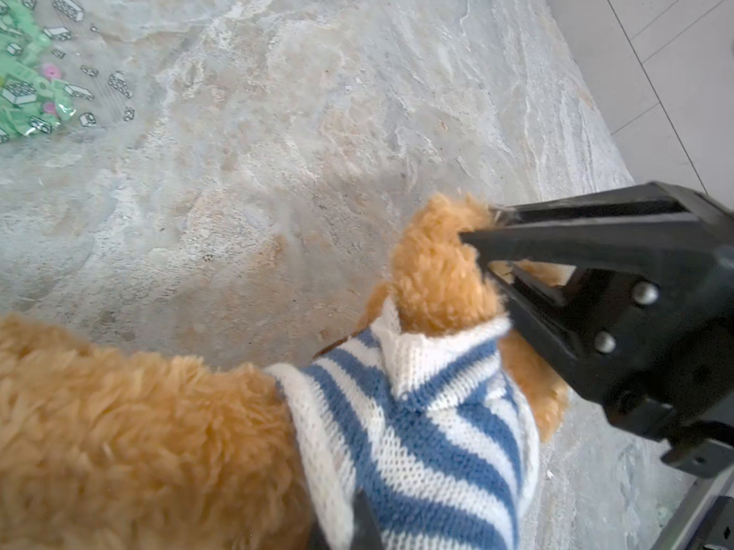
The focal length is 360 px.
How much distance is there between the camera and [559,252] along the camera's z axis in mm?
131

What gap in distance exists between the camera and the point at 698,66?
530 millimetres

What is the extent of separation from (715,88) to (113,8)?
0.682 m

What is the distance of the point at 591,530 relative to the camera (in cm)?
28.9

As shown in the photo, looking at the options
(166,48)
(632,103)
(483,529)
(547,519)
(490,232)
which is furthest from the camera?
(632,103)

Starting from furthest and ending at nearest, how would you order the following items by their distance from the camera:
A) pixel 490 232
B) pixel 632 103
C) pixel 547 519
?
pixel 632 103 → pixel 547 519 → pixel 490 232

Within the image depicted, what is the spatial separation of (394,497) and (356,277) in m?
0.183

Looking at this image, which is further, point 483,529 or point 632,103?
point 632,103

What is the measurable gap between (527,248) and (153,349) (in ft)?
0.594

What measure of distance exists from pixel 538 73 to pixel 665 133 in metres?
0.221

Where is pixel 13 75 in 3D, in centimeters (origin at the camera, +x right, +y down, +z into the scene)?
(-18.8, -9.9, 18.5)

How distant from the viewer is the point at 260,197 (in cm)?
24.1

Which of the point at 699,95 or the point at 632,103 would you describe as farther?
the point at 632,103

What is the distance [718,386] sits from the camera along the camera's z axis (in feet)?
0.400

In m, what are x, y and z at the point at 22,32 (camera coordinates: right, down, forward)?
(-0.190, -0.125, 0.195)

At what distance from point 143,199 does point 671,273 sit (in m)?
0.243

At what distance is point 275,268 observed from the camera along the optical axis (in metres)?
0.229

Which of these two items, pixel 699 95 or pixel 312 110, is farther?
pixel 699 95

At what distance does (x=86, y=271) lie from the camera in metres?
0.175

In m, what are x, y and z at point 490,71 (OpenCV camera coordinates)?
(0.141, -0.218, 0.446)

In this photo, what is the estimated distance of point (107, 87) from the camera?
0.212 meters

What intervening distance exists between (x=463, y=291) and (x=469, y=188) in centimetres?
25.0

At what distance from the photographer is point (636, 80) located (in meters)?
0.582
